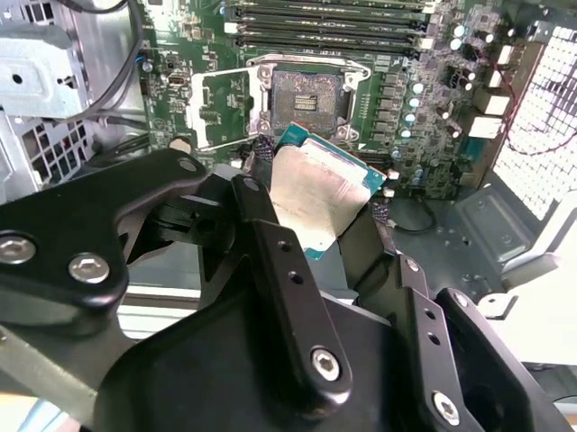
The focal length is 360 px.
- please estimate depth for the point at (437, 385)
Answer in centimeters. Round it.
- 7 centimeters
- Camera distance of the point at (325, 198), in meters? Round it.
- 0.15 meters
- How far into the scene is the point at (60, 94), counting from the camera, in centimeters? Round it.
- 23 centimeters
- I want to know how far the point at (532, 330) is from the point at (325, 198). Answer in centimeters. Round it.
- 21 centimeters
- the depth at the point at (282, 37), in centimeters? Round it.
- 28 centimeters
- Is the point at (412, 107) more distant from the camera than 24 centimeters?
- yep
